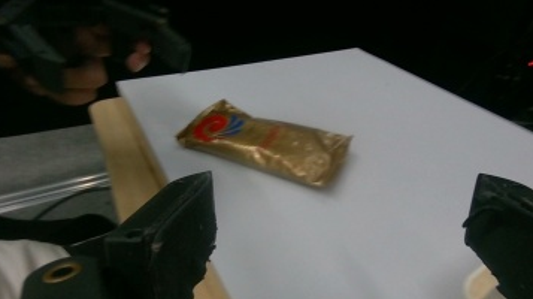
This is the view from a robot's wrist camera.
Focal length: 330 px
how long the crinkled golden packet in real life
a: 7.5 in
b: 3.8 in
c: 14.8 in
=> a: 7.5 in
I'd like the distance from the camera to the crinkled golden packet.
a: 51.4 in
b: 27.1 in
c: 7.5 in
d: 14.2 in
=> d: 14.2 in
